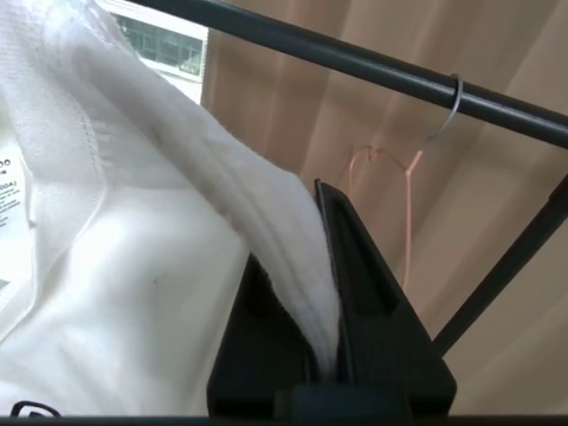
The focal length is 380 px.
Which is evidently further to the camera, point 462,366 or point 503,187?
point 462,366

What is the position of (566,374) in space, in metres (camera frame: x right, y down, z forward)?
(0.536, 0.307, 0.724)

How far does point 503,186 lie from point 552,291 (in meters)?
0.218

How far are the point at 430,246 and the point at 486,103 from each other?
33.0 centimetres

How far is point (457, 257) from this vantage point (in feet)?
2.168

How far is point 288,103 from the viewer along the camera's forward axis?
60.4 cm

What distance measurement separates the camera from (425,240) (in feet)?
2.168

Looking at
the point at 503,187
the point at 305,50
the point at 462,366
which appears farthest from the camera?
the point at 462,366

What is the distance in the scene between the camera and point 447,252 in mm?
662

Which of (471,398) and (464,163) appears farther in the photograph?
(471,398)

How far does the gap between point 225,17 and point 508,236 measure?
527 mm

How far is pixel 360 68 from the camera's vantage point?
0.406m

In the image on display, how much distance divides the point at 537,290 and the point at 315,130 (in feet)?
1.508

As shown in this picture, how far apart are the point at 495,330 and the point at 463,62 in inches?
19.52

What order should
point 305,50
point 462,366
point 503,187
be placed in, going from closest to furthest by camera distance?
1. point 305,50
2. point 503,187
3. point 462,366

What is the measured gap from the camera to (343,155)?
622 millimetres

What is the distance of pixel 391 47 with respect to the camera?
0.525 meters

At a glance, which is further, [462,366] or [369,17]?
[462,366]

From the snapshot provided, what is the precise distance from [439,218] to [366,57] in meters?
0.335

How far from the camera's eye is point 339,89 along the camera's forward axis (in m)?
0.568

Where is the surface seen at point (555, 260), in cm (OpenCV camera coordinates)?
(42.8, 7.5, 60.2)

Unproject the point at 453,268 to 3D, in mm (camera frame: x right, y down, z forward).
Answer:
(298, 97, 674)

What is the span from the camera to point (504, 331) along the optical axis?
0.712 metres
